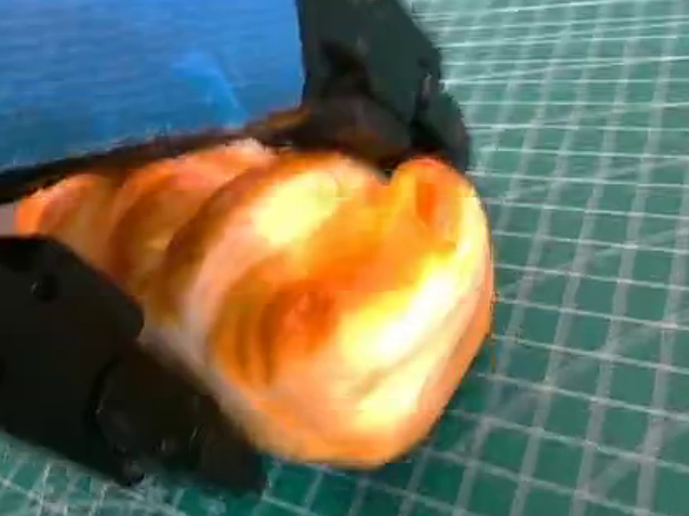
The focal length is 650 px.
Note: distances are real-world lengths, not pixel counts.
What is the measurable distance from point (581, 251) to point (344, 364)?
71 mm

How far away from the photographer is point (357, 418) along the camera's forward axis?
10.2 centimetres

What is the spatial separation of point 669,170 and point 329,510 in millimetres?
104

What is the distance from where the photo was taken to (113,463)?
0.291ft

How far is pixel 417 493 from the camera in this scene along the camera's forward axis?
0.122 meters

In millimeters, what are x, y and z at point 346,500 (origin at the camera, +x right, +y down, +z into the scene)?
(0, 46, 125)

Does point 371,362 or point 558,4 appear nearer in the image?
point 371,362

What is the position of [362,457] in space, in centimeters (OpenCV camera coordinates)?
(0.3, 3.2, 10.6)

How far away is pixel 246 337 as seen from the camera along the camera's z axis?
101 millimetres

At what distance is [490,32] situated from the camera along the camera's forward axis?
0.203 m

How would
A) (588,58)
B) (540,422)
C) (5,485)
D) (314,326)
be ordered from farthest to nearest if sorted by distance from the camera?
1. (588,58)
2. (5,485)
3. (540,422)
4. (314,326)

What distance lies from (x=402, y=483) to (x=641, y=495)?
0.131ft

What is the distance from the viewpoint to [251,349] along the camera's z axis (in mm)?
101

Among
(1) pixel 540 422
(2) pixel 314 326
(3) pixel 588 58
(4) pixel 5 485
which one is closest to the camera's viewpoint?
(2) pixel 314 326

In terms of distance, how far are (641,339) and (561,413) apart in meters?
0.021

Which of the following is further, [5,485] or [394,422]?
[5,485]

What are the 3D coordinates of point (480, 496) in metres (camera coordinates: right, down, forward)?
(0.024, 0.043, 0.119)

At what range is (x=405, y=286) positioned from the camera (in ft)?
0.333

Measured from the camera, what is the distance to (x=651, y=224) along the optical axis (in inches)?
5.67

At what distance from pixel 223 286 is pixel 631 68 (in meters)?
0.129

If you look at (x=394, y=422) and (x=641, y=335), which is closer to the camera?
(x=394, y=422)

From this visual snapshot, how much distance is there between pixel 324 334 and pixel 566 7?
150 millimetres

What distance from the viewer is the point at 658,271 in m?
0.137
